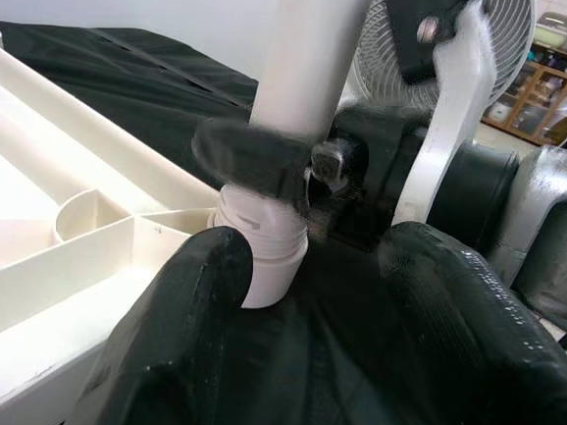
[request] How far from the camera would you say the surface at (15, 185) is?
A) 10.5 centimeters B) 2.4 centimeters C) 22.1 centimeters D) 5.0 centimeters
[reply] C)
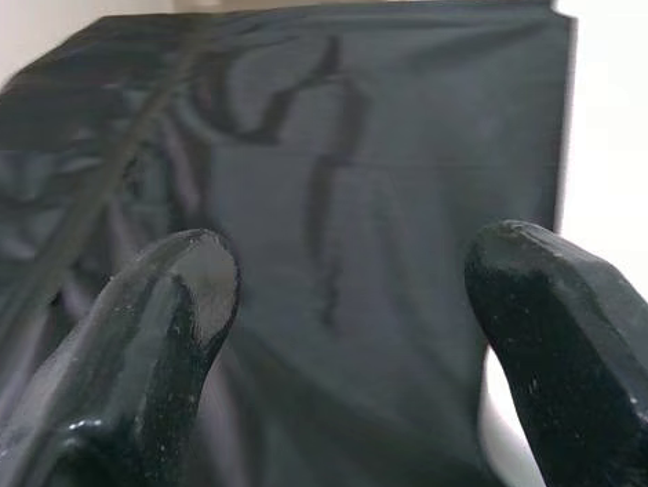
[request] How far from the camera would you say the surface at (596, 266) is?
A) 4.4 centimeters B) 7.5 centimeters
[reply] B)
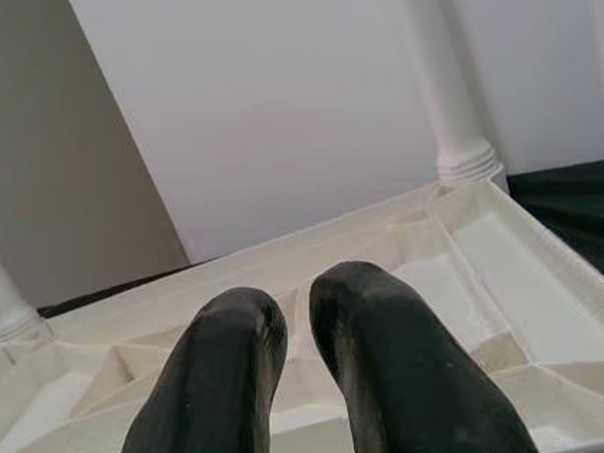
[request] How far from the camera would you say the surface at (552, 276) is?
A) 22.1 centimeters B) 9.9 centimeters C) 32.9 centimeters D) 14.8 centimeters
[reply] C)
